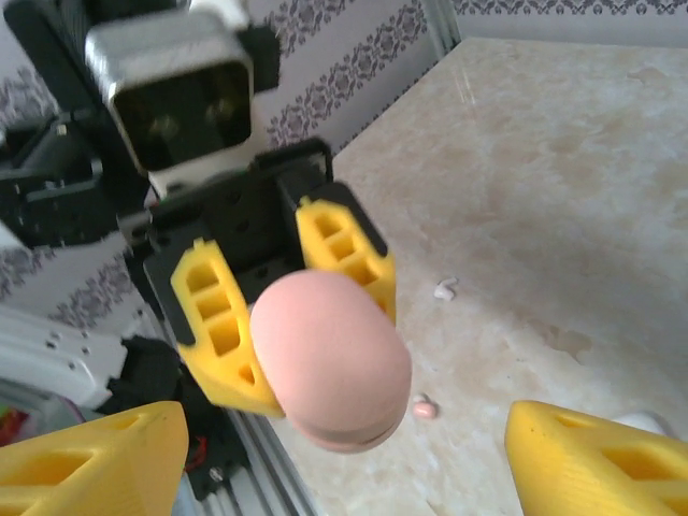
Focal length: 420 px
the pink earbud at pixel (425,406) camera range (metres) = 0.407
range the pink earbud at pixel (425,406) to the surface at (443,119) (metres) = 0.477
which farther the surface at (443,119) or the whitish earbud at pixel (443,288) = surface at (443,119)
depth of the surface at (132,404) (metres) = 0.443
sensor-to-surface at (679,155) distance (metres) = 0.453
